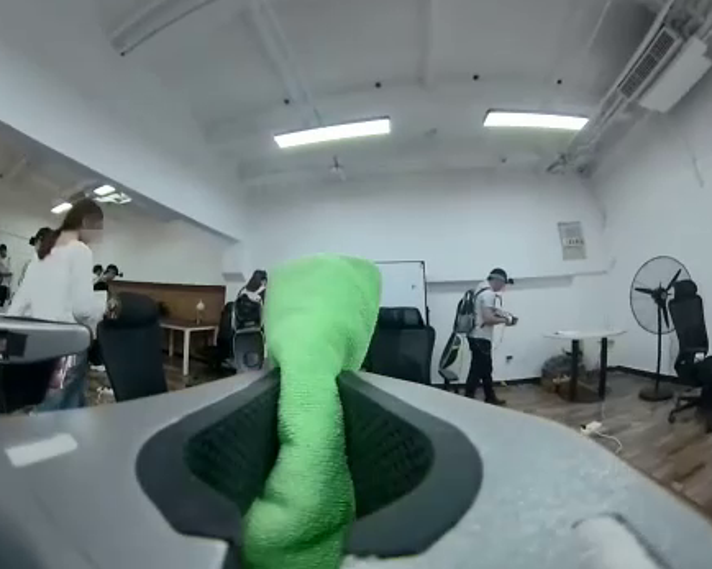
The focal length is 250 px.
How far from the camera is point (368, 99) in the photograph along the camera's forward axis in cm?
224.5

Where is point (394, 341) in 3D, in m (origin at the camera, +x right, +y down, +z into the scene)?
(0.295, 0.436, 1.900)

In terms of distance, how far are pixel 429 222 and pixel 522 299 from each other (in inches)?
63.87

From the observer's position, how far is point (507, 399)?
262.6cm

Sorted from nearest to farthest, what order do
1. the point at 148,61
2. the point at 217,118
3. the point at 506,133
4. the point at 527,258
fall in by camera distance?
1. the point at 148,61
2. the point at 217,118
3. the point at 506,133
4. the point at 527,258

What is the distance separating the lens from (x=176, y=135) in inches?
77.34

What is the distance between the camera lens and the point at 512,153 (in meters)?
2.939

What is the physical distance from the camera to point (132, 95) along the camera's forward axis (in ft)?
4.255

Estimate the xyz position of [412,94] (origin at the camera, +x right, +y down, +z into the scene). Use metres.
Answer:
(0.679, -1.986, 2.193)

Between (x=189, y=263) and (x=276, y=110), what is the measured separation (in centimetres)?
298.1

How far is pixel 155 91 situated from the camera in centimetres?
152.5

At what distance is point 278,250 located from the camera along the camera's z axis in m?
3.568

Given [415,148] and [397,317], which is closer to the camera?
[397,317]

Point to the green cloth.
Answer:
(312, 407)

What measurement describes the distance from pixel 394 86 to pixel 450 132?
3.316ft

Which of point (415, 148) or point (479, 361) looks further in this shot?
point (415, 148)

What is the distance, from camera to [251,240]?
142.36 inches

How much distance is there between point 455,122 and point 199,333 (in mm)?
4674
